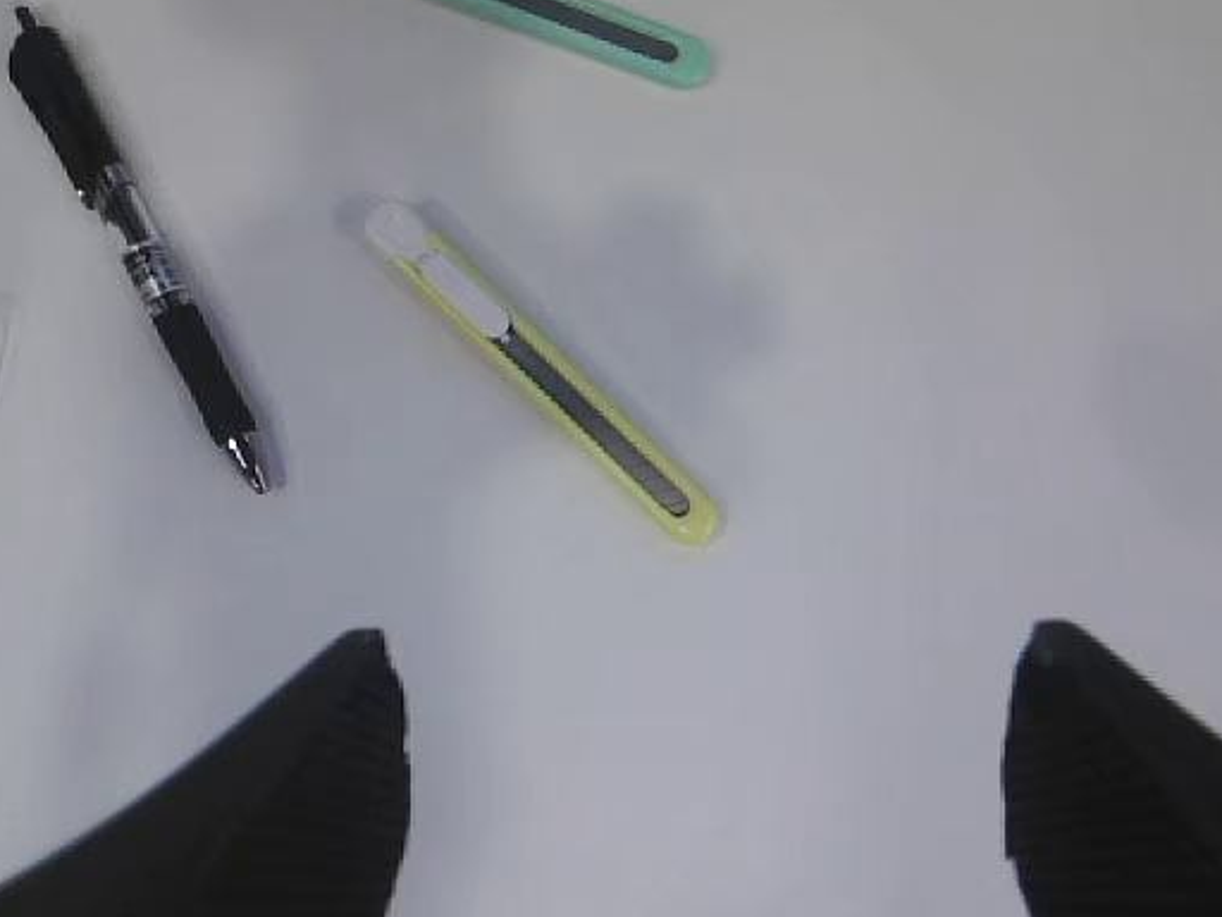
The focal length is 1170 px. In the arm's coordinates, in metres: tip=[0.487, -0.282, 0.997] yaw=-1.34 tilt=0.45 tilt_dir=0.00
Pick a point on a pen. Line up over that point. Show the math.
Pen: pixel (44, 70)
Going straight down, the gripper lands at: (605, 513)
Error right in the picture ≈ -0.148 m
Error up in the picture ≈ 0.120 m
Picture right, in the arm's axes = (cos(yaw), sin(yaw)) = (cos(-1.34), sin(-1.34)) = (0.229, -0.973)
Picture up, in the arm's axes = (-sin(yaw), cos(yaw)) = (0.973, 0.229)
Move = error right * picture right + error up * picture up = -0.148 * (0.229, -0.973) + 0.120 * (0.973, 0.229) = (0.083, 0.171) m
Target = tip + move = (0.487, -0.282) + (0.083, 0.171) = (0.570, -0.111) m
Distance to move = sqrt(0.083^2 + 0.171^2) = 0.190 m
Lined up before moving (within 0.02 m)? 0.190 >= 0.02, so no
